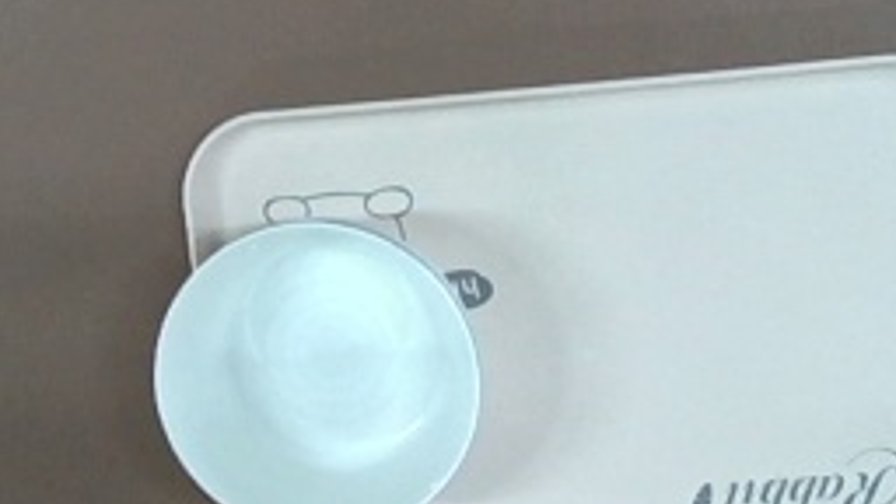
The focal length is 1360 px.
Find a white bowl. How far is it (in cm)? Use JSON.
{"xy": [316, 355], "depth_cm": 53.6}
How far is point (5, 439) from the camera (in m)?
0.572
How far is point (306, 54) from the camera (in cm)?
53.4
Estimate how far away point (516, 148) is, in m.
0.531
